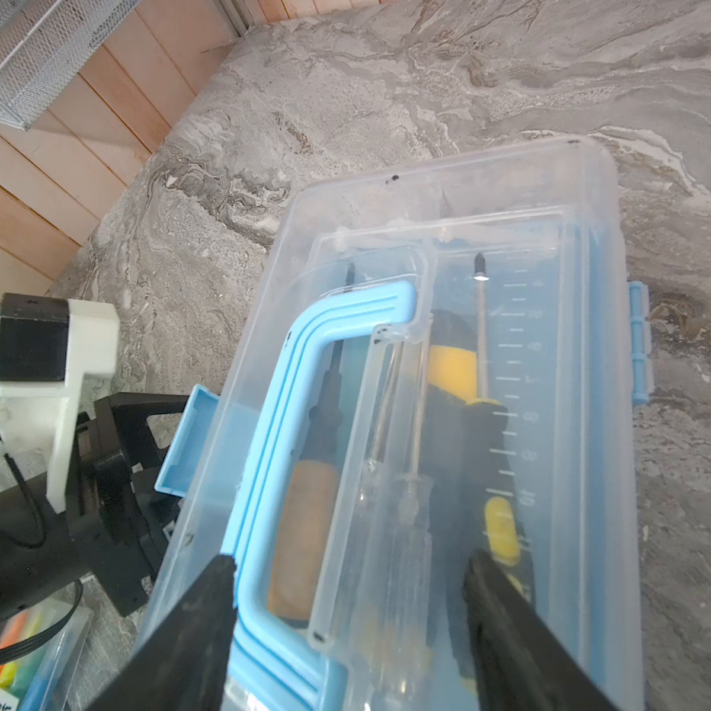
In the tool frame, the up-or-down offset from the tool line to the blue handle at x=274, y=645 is 1.2in down.
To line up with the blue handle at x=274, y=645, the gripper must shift left.
